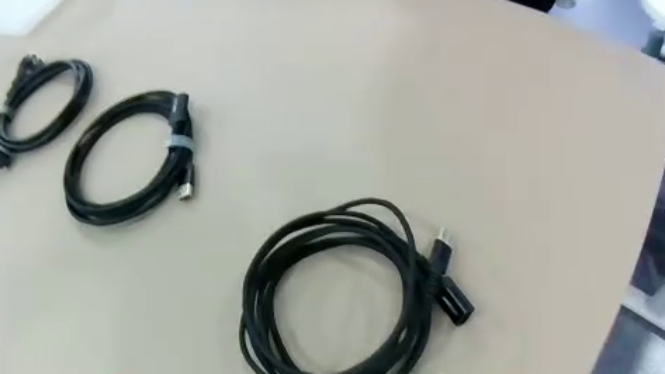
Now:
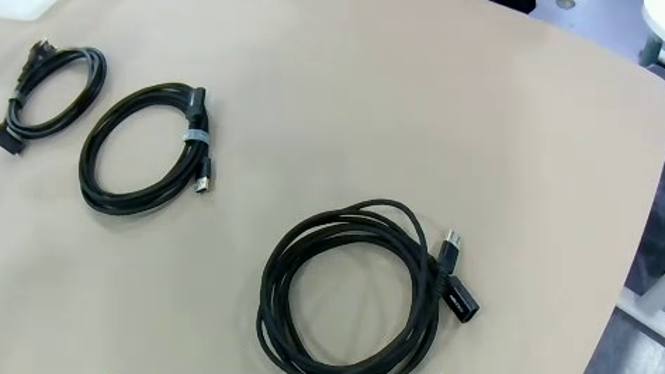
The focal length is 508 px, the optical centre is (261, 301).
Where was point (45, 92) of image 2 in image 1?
[33, 105]
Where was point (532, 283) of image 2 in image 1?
[530, 281]
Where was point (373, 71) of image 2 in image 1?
[359, 68]
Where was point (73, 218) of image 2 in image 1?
[59, 229]
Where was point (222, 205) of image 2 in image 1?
[206, 212]
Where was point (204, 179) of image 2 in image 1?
[187, 185]
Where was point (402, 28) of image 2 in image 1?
[389, 24]
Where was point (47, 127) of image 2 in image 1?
[33, 140]
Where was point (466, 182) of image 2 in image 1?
[457, 177]
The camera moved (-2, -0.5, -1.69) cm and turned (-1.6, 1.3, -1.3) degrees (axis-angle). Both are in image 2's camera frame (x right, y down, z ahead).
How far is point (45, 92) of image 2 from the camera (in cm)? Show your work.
Match in image 1: (33, 105)
Lens distortion: too large to triangulate
Depth by eye ≈ 57.7 cm
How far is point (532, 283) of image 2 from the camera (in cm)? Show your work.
Match in image 1: (530, 281)
Lens distortion: too large to triangulate
Depth by eye ≈ 33.4 cm
